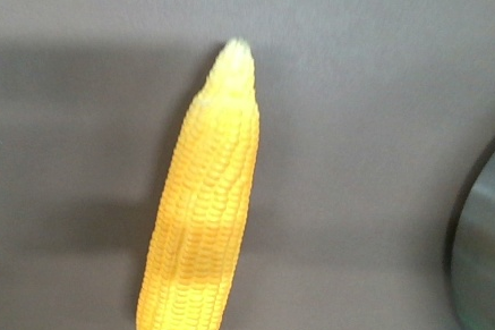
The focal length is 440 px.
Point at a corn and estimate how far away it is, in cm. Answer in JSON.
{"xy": [197, 237], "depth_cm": 21.9}
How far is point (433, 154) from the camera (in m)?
0.25
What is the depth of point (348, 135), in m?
0.25
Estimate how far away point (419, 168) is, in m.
0.25
